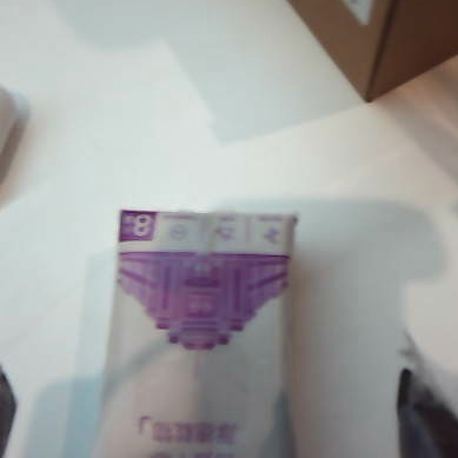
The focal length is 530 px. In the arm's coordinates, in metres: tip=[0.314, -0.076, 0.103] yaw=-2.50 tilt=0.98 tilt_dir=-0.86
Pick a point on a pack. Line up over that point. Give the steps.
Pack: pixel (204, 330)
Spot straight below the gripper: (231, 407)
Offset right in the picture ~ -0.008 m
Offset up in the picture ~ 0.017 m
Picture right, in the arm's axes = (cos(yaw), sin(yaw)) = (cos(-2.50), sin(-2.50)) = (-0.801, -0.598)
Picture up, in the arm's axes = (-sin(yaw), cos(yaw)) = (0.598, -0.801)
Move = offset right * picture right + offset up * picture up = -0.008 * (-0.801, -0.598) + 0.017 * (0.598, -0.801) = (0.017, -0.009) m
Goal = tip + move = (0.314, -0.076) + (0.017, -0.009) = (0.331, -0.085) m
Length of the move = sqrt(0.017**2 + (-0.009)**2) = 0.019 m
Lined up already (within 0.02 m)? 0.019 < 0.02, so yes
